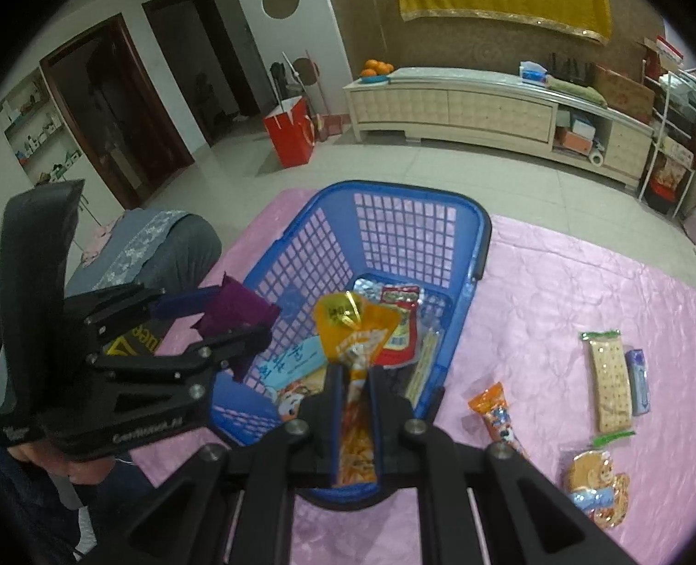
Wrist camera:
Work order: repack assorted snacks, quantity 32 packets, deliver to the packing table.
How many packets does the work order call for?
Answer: The work order calls for 32 packets.
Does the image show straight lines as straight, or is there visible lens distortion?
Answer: There is visible wide-angle distortion, with straight edges such as the long cabinet looking curved.
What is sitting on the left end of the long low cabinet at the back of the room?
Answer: A small pile of round orange fruit is sitting there.
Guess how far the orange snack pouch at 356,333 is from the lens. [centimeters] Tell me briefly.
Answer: Roughly 12.2 centimetres.
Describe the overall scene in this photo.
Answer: Black grippers are working over a blue plastic basket of packaged items on a table with a shiny pink cover, and more packaged snacks lie to the right. Behind the table is a tiled room with a long cream cabinet, a red bin-like container and dark doorways. A person's leg and hand can be seen at the left.
